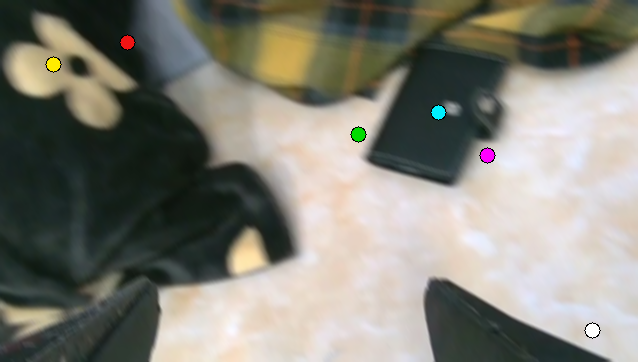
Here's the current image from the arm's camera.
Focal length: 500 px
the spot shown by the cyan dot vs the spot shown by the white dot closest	The spot shown by the white dot.
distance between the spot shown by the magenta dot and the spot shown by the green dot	11 cm.
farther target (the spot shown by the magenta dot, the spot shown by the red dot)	The spot shown by the red dot.
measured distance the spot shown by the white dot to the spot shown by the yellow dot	41 cm.
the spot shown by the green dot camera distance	42 cm.
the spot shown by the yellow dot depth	37 cm.
